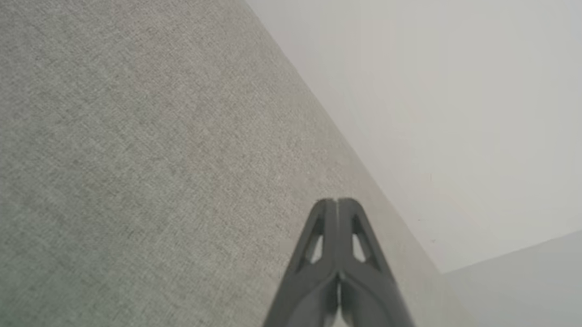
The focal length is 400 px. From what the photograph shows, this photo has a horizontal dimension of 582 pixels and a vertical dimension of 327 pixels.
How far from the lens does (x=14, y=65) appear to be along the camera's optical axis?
0.179 m

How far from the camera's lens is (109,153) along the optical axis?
195 mm

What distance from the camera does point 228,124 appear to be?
26.9cm

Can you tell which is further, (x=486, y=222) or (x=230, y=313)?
(x=486, y=222)

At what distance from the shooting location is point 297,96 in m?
0.377

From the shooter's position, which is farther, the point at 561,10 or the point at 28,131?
the point at 561,10

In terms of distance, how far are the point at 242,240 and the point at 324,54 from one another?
0.435 m

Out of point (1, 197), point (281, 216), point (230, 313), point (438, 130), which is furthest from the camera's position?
point (438, 130)

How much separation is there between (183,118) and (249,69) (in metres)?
0.105

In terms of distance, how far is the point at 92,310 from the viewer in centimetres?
16.4

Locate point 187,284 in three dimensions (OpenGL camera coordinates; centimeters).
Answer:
(-4.9, -5.7, -19.8)

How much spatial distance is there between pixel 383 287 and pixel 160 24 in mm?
242

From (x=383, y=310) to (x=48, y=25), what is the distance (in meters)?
0.207

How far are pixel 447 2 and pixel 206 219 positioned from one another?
47.4cm

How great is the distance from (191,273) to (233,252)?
0.029 metres

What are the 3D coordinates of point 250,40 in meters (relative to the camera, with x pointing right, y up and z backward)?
(-0.037, 0.111, -0.359)

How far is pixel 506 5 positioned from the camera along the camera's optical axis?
0.506 meters

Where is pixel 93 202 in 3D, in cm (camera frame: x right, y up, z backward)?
(-8.4, -1.6, -18.0)

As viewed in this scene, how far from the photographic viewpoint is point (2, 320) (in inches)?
5.63

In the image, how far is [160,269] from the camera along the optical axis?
0.191m

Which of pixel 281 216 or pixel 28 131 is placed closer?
pixel 28 131

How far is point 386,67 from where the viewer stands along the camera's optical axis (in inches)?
23.40

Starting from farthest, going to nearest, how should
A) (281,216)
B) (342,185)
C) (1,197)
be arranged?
(342,185) > (281,216) > (1,197)
